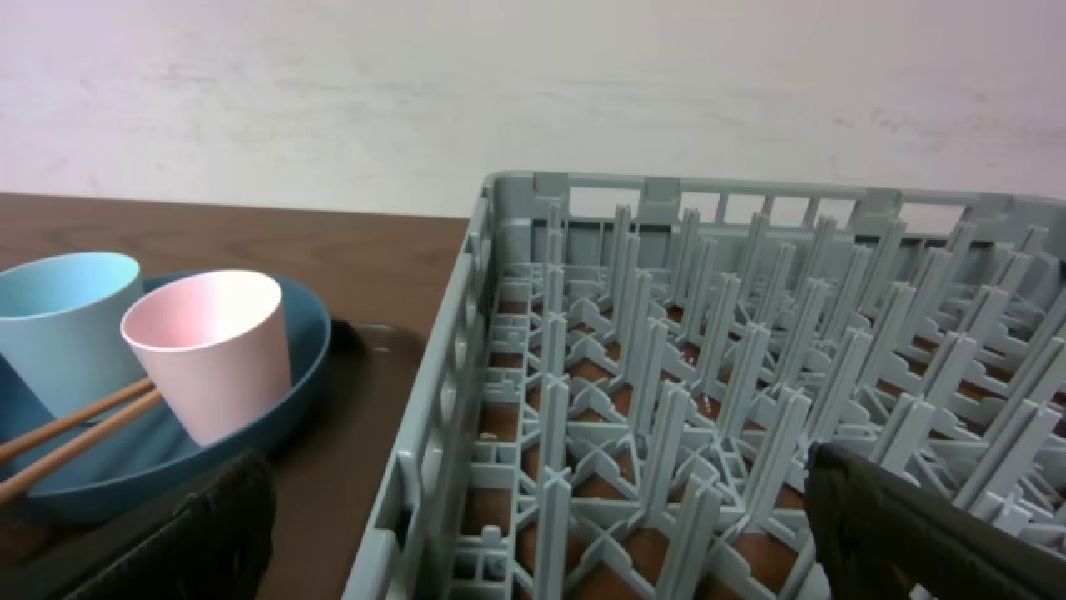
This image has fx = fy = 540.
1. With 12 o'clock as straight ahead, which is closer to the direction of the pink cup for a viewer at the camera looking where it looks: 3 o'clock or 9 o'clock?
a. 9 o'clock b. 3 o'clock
a
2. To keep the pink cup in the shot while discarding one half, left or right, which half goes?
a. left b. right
b
